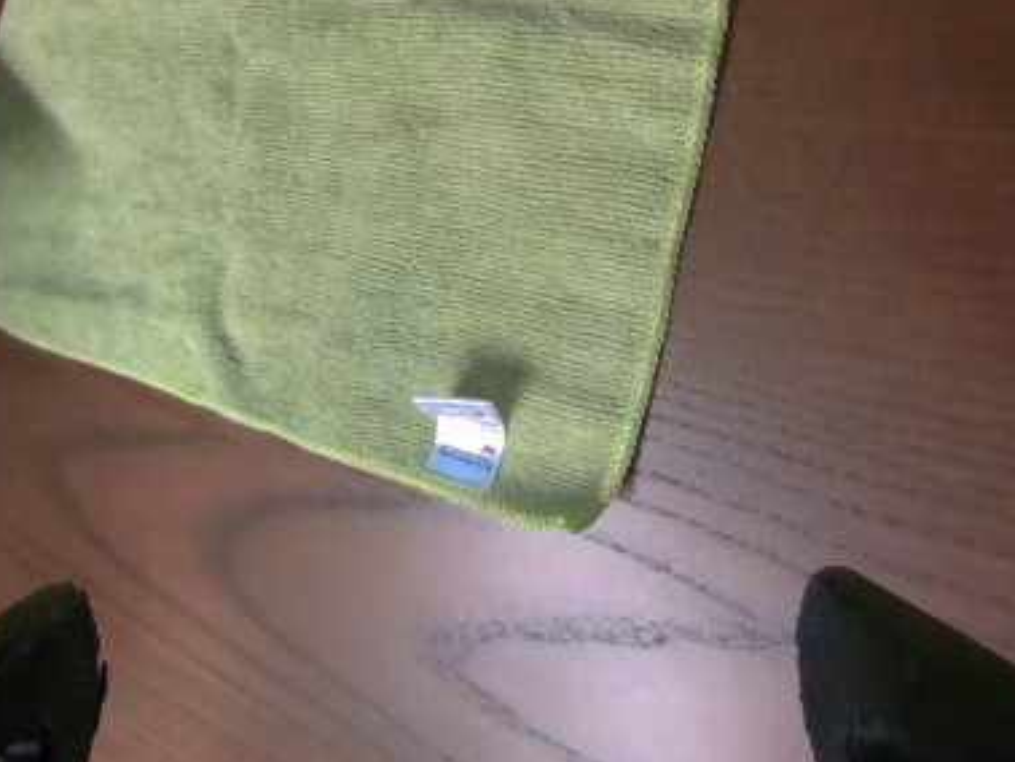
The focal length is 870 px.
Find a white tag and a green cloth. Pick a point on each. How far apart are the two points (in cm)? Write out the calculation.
White tag: at (465, 462), depth ≈ 25.0 cm
Green cloth: at (339, 130), depth ≈ 26.0 cm
Difference in the image plane ≈ 10.4 cm
Depth difference = 26.0 − 25.0 = 1.0 cm
Straight-line distance = √(difference in the image plane² + depth difference²) = √(10.4² + 1.0²) = 10.4 cm
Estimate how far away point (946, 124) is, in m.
0.18
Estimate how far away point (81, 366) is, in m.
0.34
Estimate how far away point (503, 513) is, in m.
0.24
